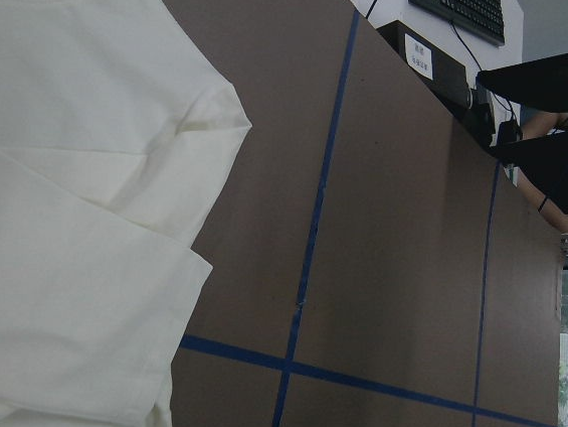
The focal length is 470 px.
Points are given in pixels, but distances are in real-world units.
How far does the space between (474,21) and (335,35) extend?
2.164ft

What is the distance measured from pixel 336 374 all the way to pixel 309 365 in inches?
1.72

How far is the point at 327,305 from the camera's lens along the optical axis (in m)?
0.47

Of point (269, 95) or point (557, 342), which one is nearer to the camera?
point (269, 95)

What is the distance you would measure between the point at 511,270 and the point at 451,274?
0.24 metres

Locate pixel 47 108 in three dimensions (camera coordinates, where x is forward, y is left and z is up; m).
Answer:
(0.288, 0.147, 0.066)

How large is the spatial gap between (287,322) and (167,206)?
0.523ft

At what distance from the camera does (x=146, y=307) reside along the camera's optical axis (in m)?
0.32

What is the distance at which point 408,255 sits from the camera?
591mm

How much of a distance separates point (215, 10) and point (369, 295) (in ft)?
1.08

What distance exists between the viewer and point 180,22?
0.36m

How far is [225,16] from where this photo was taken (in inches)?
15.66

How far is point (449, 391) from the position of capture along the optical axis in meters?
0.65

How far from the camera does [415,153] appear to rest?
0.62 metres

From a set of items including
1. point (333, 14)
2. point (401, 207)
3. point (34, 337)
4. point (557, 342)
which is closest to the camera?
point (34, 337)

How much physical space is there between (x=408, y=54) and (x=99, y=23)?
51.1 cm

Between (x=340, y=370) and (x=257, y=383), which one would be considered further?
(x=340, y=370)

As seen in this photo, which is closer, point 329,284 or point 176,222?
point 176,222

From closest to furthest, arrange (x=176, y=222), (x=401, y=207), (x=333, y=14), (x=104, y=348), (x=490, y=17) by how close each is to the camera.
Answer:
(x=104, y=348) → (x=176, y=222) → (x=333, y=14) → (x=401, y=207) → (x=490, y=17)

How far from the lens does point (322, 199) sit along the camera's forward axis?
0.47m

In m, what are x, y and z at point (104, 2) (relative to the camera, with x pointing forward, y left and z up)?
(0.320, 0.124, 0.146)

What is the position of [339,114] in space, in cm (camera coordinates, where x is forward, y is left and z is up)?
(50.6, -5.9, 10.7)

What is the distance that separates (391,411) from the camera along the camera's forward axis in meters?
0.54
